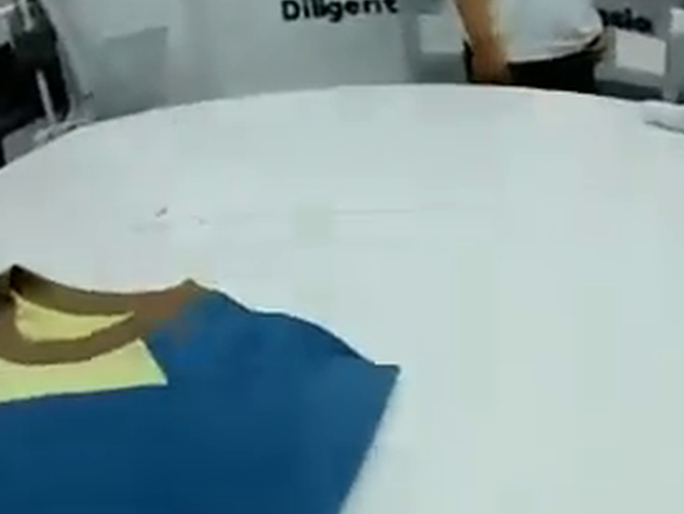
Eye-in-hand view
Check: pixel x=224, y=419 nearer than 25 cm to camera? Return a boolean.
true
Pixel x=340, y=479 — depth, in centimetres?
15.2 cm
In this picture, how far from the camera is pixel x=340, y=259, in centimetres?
30.3 cm
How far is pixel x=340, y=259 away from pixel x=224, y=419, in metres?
0.141 m
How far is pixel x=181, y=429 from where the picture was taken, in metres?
0.179 m
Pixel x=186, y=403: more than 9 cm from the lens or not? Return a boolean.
true
